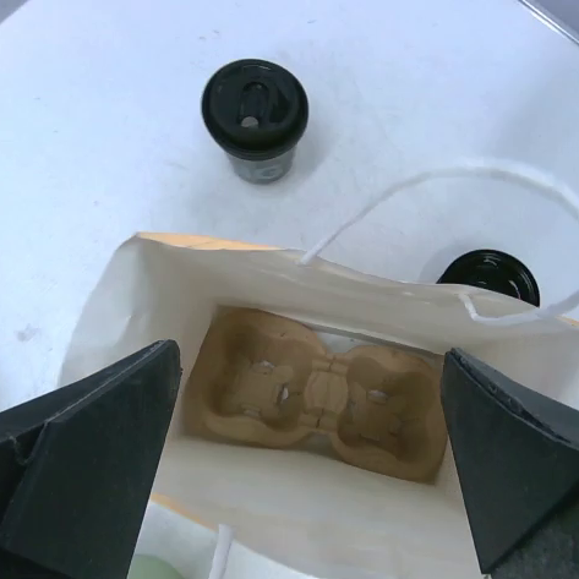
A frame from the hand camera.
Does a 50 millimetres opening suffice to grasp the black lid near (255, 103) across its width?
no
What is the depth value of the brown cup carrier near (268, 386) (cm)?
42.2 centimetres
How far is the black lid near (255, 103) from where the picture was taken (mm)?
391 millimetres
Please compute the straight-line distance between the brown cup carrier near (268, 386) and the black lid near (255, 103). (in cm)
23.8 centimetres
